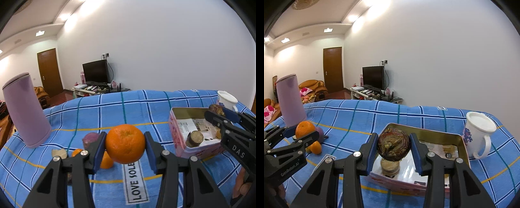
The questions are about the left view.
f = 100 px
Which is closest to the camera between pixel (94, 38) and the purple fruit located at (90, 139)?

purple fruit located at (90, 139)

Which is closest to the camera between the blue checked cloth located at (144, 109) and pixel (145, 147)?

pixel (145, 147)

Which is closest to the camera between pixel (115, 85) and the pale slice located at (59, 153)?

pale slice located at (59, 153)

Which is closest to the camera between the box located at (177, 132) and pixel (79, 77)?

box located at (177, 132)

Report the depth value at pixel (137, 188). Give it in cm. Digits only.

12.6

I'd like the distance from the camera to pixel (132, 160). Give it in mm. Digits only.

94

